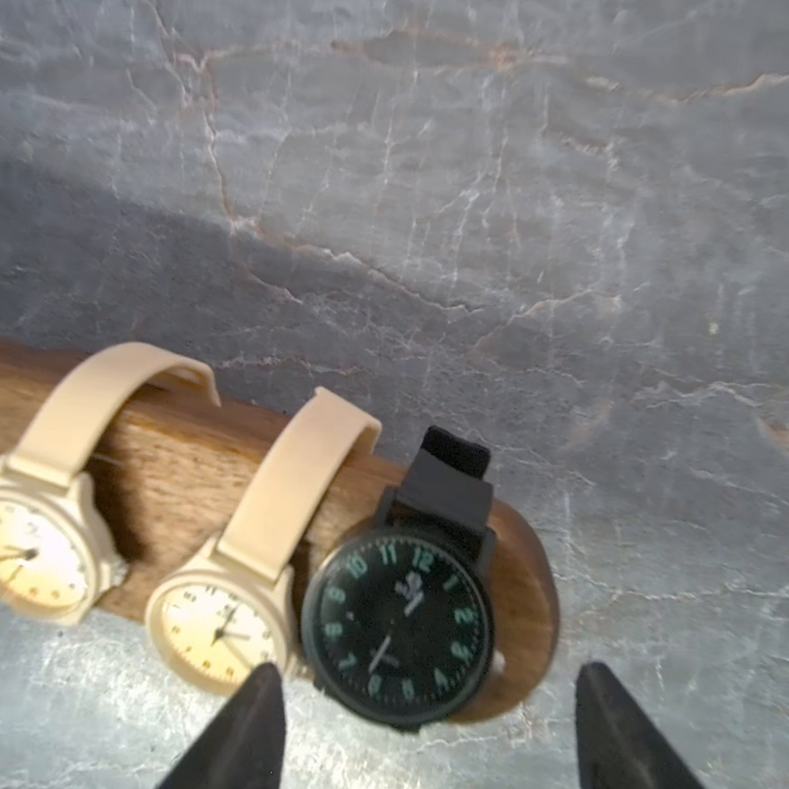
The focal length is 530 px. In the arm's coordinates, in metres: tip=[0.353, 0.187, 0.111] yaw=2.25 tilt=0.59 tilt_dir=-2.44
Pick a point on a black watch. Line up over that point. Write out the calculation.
Black watch: pixel (398, 615)
Where the gripper would land: (429, 682)
Gap right in the image ≈ -0.006 m
Gap up in the image ≈ 0.012 m
Image right, in the arm's axes = (cos(yaw), sin(yaw)) = (cos(2.25), sin(2.25)) = (-0.628, 0.778)
Image up, in the arm's axes = (-sin(yaw), cos(yaw)) = (-0.778, -0.628)
Move = gap right · image right + gap up · image up = -0.006 · (-0.628, 0.778) + 0.012 · (-0.778, -0.628) = (-0.006, -0.012) m
Goal = tip + move = (0.353, 0.187) + (-0.006, -0.012) = (0.347, 0.175) m
Length of the move = √((-0.006)² + (-0.012)²) = 0.013 m
Lined up already (within 0.02 m)? 0.013 < 0.02, so yes
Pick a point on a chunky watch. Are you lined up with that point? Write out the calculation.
Chunky watch: pixel (33, 540)
Where the gripper would land: (429, 682)
Gap right in the image ≈ -0.082 m
Gap up in the image ≈ 0.024 m
Image right, in the arm's axes = (cos(yaw), sin(yaw)) = (cos(2.25), sin(2.25)) = (-0.628, 0.778)
Image up, in the arm's axes = (-sin(yaw), cos(yaw)) = (-0.778, -0.628)
Move = gap right · image right + gap up · image up = -0.082 · (-0.628, 0.778) + 0.024 · (-0.778, -0.628) = (0.033, -0.079) m
Goal = tip + move = (0.353, 0.187) + (0.033, -0.079) = (0.386, 0.108) m
Length of the move = √(0.033² + (-0.079)²) = 0.086 m
Lined up (within 0.02 m)? 0.086 ≥ 0.02, so no
